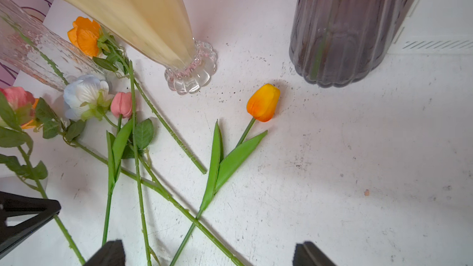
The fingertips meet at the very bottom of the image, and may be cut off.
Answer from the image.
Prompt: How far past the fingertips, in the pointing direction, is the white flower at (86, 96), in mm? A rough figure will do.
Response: 277

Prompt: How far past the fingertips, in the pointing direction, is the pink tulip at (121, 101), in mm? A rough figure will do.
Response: 274

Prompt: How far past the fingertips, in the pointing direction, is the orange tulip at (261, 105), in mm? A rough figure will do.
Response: 186

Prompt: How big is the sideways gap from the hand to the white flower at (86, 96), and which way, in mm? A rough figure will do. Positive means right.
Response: -214

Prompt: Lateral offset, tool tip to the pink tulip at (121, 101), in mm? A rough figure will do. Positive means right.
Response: -155

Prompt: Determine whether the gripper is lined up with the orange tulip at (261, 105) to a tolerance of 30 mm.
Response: No

